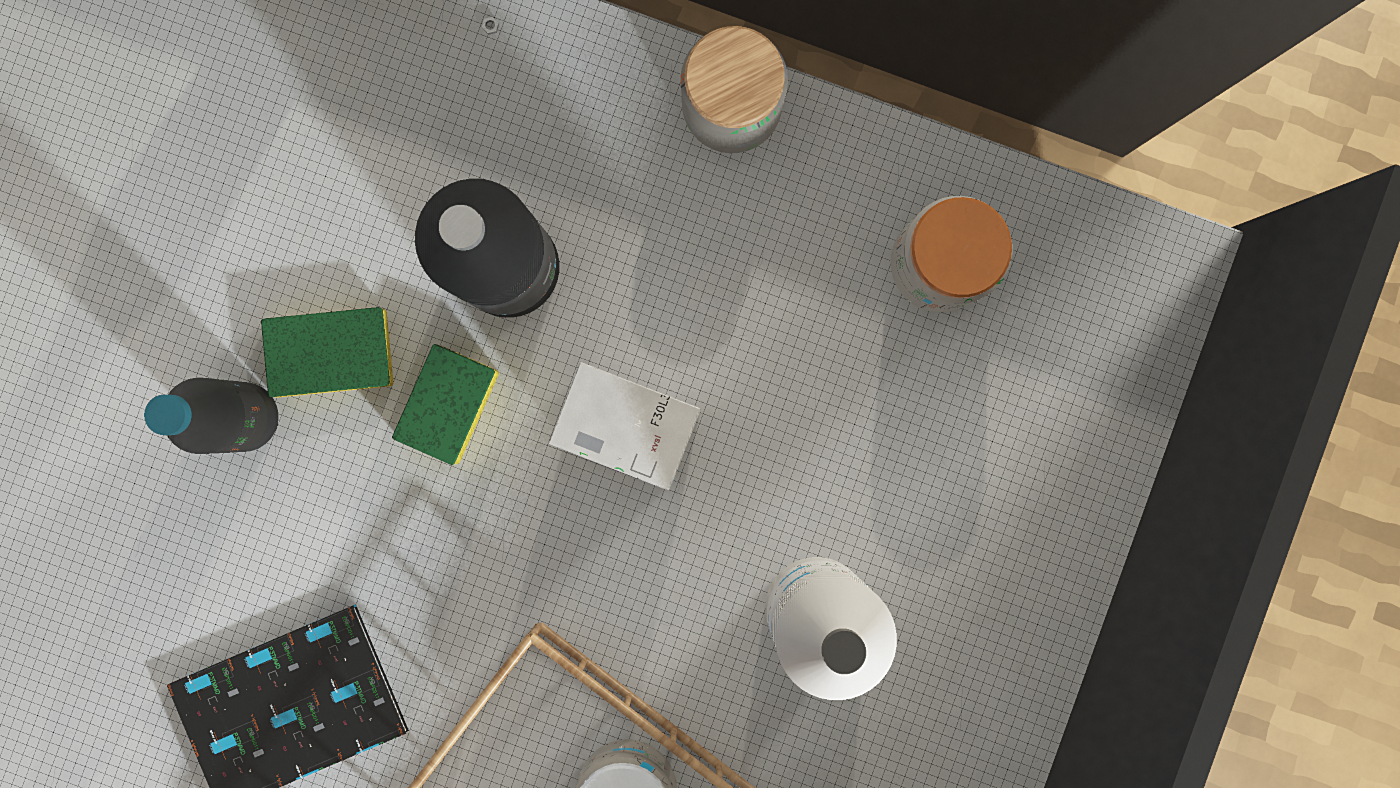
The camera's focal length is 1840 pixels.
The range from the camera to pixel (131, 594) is 1.6 m.
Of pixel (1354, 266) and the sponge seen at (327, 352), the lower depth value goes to pixel (1354, 266).
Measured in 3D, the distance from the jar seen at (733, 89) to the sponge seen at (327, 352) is 0.4 m.
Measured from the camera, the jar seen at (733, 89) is 1.4 m away.
